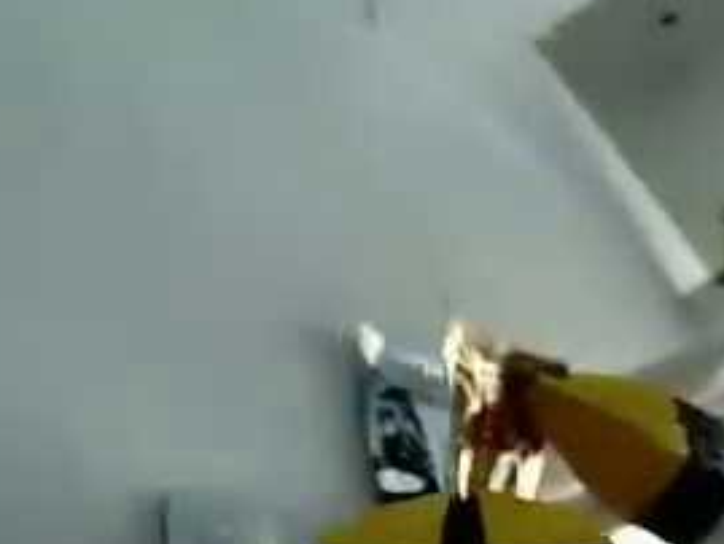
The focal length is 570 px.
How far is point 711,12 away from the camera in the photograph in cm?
247.9

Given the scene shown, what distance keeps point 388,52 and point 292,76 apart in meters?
0.160

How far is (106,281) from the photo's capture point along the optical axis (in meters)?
0.170

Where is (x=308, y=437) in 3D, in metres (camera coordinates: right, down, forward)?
(-0.020, 0.060, 0.201)

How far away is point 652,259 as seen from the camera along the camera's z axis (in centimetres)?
93.3

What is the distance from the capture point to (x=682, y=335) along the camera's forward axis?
0.825 meters

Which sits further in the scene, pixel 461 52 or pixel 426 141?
pixel 461 52

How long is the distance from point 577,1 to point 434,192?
2.758 meters

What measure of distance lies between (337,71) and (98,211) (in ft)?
0.737

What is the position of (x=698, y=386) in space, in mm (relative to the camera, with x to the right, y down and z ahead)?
(158, 56, 233)

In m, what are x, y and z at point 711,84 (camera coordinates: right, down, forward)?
(1.796, -0.977, 2.448)

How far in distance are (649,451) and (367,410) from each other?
12.1 cm

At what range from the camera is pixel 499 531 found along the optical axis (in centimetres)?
9.5

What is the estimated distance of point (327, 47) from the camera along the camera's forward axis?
0.366 m

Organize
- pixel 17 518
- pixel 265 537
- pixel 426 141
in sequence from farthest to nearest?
pixel 426 141, pixel 265 537, pixel 17 518

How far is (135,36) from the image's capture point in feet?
0.753

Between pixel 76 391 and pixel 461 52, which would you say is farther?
pixel 461 52

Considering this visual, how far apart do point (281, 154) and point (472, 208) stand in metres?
0.186

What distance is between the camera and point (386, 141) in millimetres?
363

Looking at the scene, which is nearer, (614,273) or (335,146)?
(335,146)

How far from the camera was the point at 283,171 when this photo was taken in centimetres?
26.8

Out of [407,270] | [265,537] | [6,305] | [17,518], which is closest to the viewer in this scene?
[17,518]

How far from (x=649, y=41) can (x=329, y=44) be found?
10.031ft
